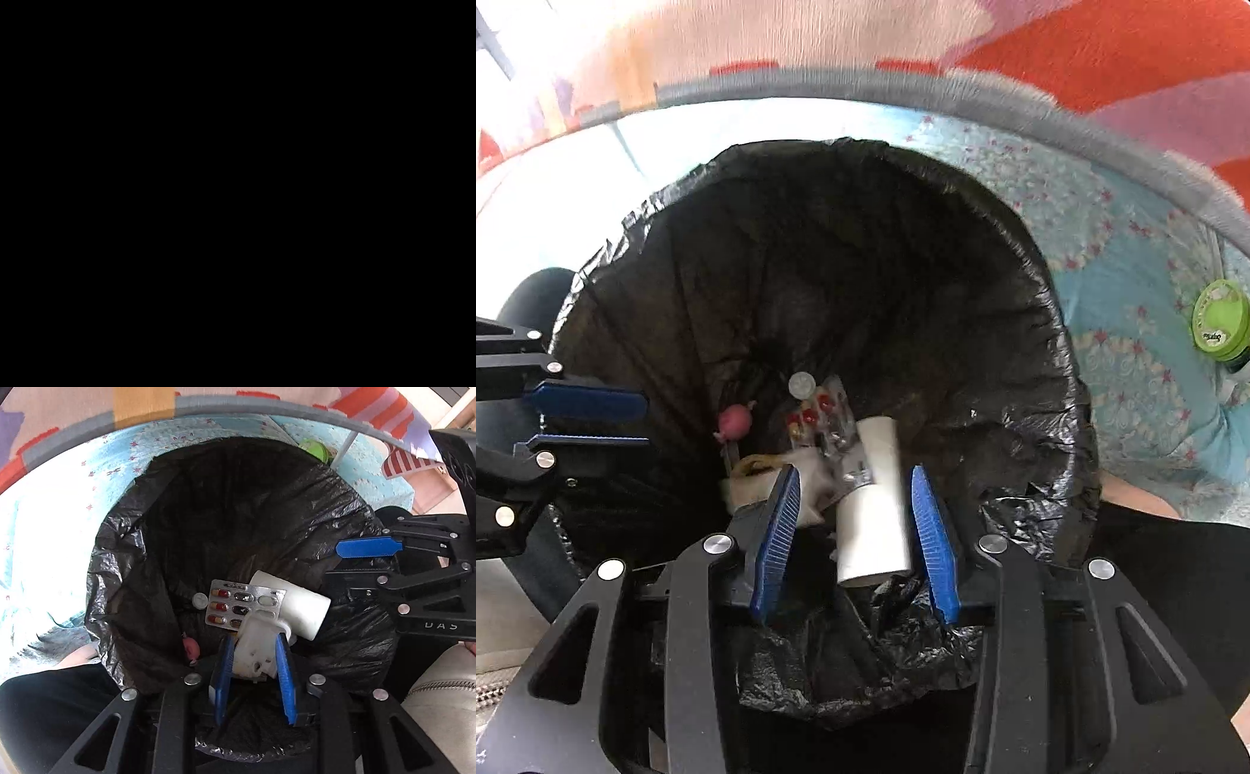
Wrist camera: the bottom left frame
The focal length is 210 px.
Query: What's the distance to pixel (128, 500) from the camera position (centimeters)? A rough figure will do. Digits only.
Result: 10
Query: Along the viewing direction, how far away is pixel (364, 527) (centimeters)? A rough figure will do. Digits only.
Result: 16
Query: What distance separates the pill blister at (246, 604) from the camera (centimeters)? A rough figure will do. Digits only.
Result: 25
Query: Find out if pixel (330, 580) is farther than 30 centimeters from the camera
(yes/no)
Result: No
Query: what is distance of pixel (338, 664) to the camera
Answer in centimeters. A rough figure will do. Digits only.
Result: 17
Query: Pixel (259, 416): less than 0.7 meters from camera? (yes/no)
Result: Yes
